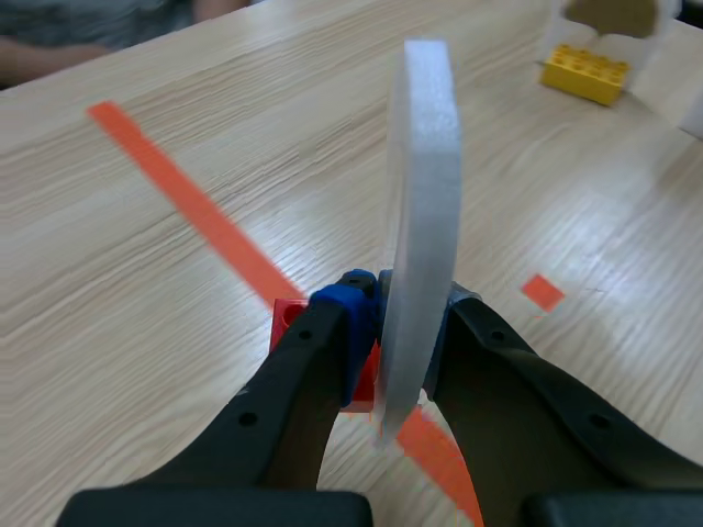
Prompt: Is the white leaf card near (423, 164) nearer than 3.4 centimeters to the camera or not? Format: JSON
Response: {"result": false}

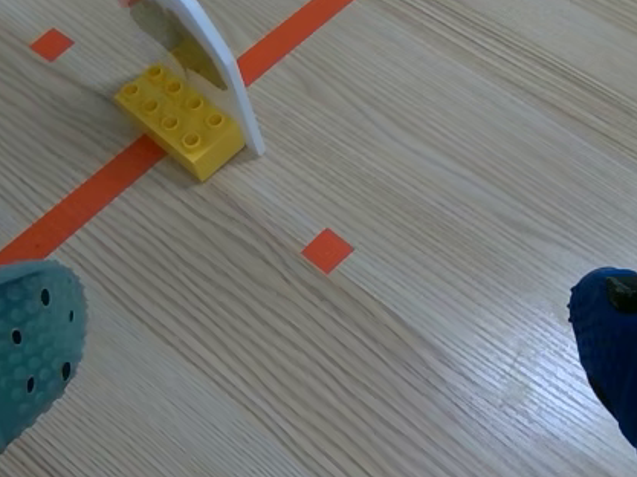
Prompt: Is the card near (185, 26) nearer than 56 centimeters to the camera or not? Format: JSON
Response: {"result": true}

